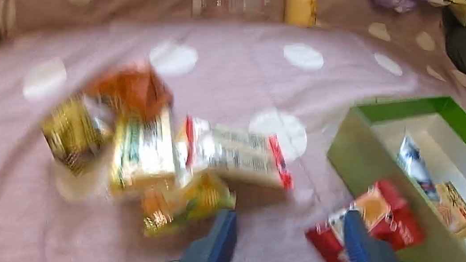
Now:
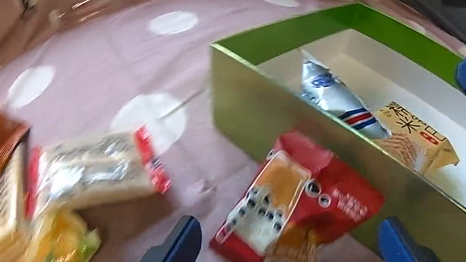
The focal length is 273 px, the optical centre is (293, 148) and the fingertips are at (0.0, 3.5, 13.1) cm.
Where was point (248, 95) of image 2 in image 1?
[361, 146]
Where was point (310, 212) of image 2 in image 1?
[383, 230]
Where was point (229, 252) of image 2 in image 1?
[321, 239]
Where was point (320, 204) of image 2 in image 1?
[390, 228]
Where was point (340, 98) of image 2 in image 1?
[419, 170]
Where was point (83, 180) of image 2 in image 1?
[236, 160]
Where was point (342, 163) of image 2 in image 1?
[409, 209]
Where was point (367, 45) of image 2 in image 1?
[445, 131]
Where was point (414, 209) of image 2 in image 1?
[440, 252]
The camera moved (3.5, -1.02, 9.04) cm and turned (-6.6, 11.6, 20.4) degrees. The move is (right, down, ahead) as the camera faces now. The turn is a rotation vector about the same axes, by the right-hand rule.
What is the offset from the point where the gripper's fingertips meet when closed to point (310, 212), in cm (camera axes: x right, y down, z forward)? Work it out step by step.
Same point in image 1: (383, 230)
Lens distortion: too large to triangulate
Depth ≈ 12.5 cm
Right of the camera = (x − centre x) × depth / focal length = (310 − 293) × 12.5 / 273 = 0.8 cm
Down from the camera = (y − centre y) × depth / focal length = (212 − 148) × 12.5 / 273 = 2.9 cm
Offset = (right, down, depth) − fingertips = (0.8, 2.9, 12.5) − (0.0, 3.5, 13.1) = (0.8, -0.6, -0.6) cm
Between the fingers? yes
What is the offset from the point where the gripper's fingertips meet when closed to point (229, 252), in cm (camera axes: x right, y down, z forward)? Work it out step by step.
Same point in image 1: (321, 239)
Lens distortion: too large to triangulate
Depth ≈ 14.2 cm
Right of the camera ≈ -3.6 cm
Down from the camera ≈ 5.8 cm
Offset = (right, down, depth) − fingertips = (-3.6, 5.8, 14.2) − (0.0, 3.5, 13.1) = (-3.6, 2.3, 1.1) cm
Between the fingers? no
